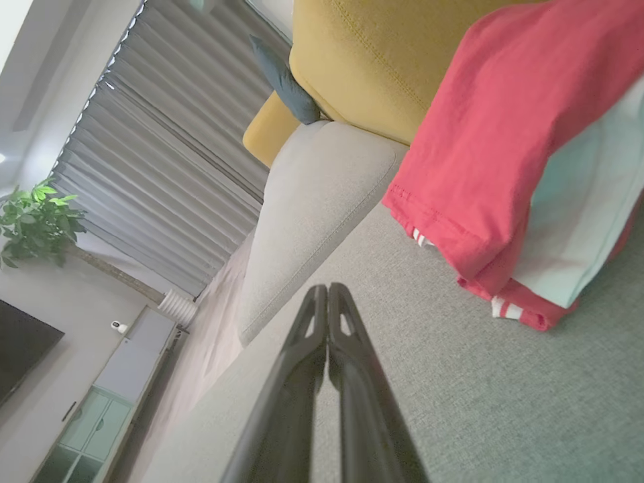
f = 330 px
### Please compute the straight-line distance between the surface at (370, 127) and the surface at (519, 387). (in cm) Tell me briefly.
Somewhere around 87.9 cm.

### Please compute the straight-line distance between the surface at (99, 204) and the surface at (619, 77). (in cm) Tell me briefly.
Somewhere around 452.4 cm.

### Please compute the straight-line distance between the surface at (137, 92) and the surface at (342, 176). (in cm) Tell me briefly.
Somewhere around 358.6 cm.

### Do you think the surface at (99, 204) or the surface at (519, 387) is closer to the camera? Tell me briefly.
the surface at (519, 387)

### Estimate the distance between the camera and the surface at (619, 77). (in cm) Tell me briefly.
It's roughly 12.7 cm from the lens.

